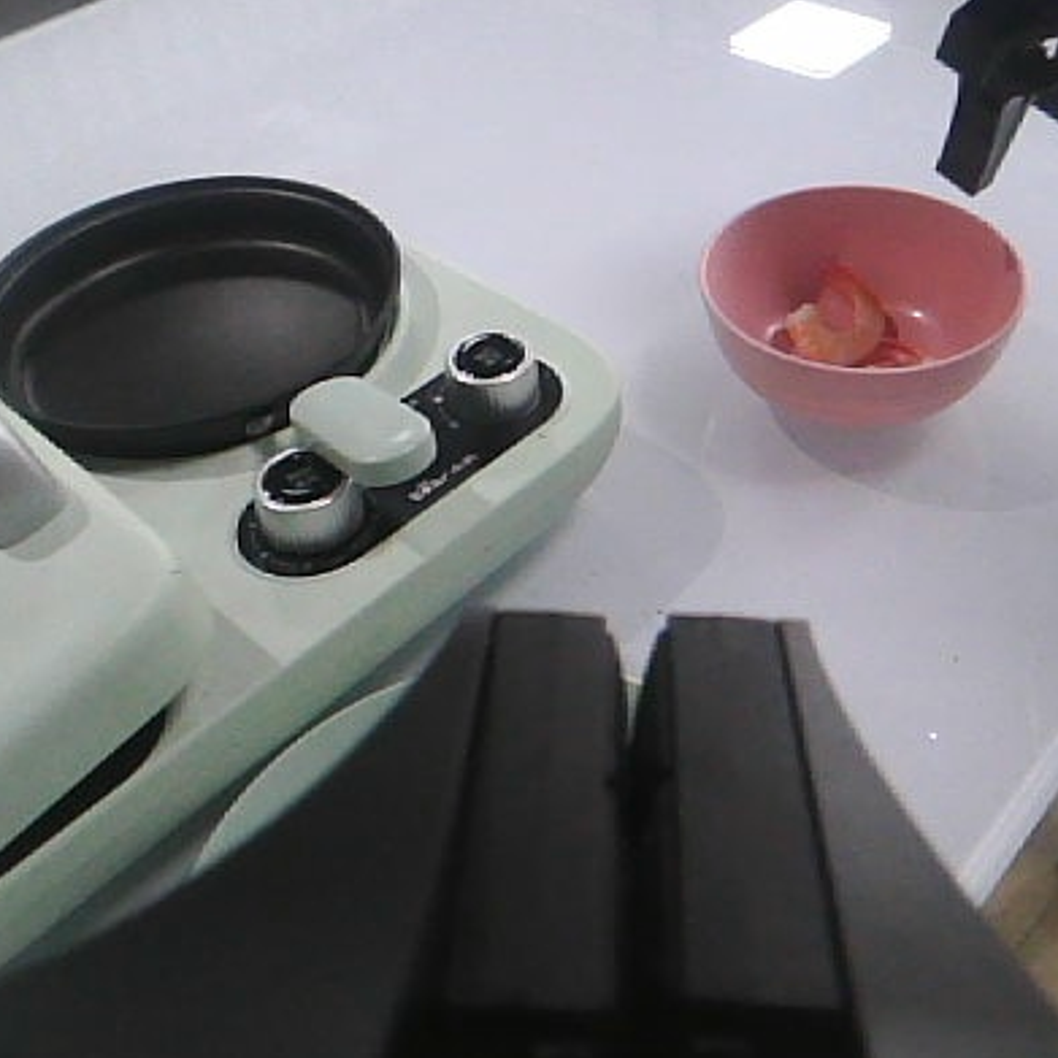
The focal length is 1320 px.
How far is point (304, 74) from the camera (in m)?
0.841
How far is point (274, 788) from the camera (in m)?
0.419
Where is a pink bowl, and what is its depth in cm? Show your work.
Location: (945, 277)
Opposite edges: (707, 307), (1021, 307)
Apparent span = 1021 - 707 = 314 px
Real span ≈ 12.8 cm
Depth = focal length · real span / apparent span = 1320 · 12.8 / 314 = 53.8 cm
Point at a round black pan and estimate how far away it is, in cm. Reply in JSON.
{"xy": [158, 326], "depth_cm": 55.2}
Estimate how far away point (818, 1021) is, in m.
0.069
